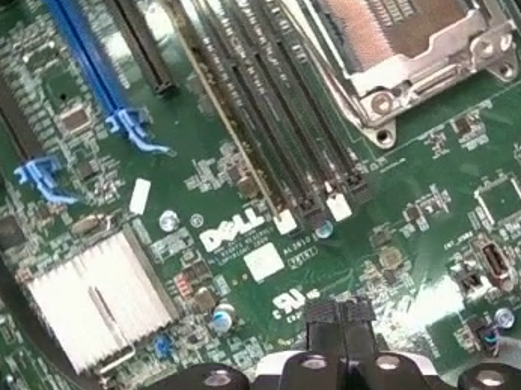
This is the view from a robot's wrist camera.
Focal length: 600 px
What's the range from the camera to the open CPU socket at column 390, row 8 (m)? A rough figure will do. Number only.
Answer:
0.24
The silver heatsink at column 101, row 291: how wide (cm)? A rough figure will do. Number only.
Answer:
5
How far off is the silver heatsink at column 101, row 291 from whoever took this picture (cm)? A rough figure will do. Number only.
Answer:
23
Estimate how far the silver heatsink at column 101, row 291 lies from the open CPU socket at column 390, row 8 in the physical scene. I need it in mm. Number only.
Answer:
161
